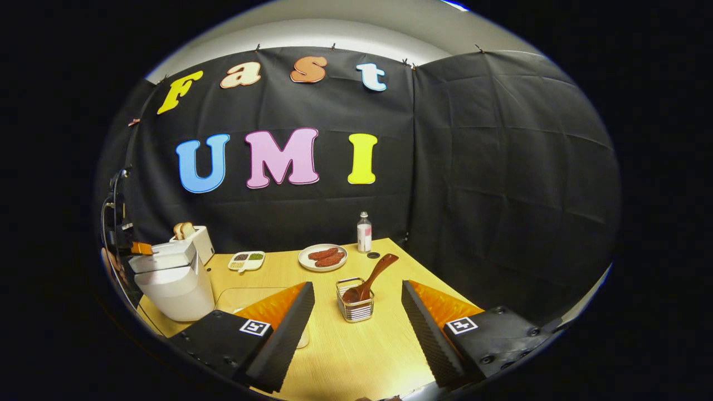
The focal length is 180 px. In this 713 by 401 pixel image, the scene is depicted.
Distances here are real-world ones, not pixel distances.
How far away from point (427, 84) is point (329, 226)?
1259 mm

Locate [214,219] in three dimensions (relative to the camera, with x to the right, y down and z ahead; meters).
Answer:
(-0.718, 0.080, 0.677)

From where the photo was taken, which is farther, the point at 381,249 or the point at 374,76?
the point at 374,76

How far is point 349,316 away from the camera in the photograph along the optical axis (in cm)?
34.4

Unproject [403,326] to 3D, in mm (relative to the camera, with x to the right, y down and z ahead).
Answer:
(107, 332, 332)

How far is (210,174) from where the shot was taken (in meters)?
0.628

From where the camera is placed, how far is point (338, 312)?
39.6 centimetres

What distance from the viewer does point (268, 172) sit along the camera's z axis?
30.14 inches

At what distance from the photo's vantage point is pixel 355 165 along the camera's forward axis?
3.143 ft

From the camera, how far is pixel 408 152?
1.094 metres

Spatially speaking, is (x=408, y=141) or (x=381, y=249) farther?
(x=408, y=141)

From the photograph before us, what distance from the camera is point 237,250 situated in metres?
0.758

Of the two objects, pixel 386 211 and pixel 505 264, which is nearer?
pixel 505 264

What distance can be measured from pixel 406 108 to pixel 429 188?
0.643 metres

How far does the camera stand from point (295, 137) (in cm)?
77.9

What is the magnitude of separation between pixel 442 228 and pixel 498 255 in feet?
1.293

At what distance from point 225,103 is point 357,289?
1.050m

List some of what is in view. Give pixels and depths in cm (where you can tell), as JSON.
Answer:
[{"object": "bottle", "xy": [364, 232], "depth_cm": 74.5}, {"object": "cooker", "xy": [175, 281]}, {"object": "small condiment tray", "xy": [246, 259], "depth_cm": 62.9}, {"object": "wooden spoon", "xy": [374, 274], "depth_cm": 38.4}, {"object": "wooden table", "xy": [356, 356]}, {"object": "wire chopstick holder", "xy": [355, 307]}]
